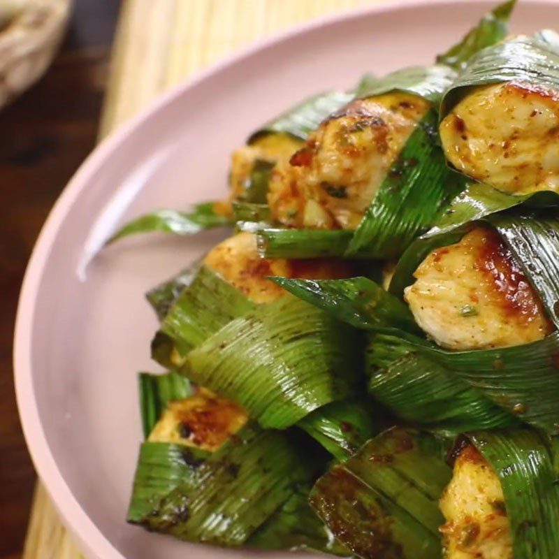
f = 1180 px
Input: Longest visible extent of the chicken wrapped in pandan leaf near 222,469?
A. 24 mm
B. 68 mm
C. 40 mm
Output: B
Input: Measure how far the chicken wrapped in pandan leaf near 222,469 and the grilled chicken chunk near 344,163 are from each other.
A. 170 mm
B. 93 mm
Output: B
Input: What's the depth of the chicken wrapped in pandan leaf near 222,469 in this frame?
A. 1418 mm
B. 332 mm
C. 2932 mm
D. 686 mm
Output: B
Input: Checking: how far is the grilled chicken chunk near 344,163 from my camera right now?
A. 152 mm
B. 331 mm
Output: B
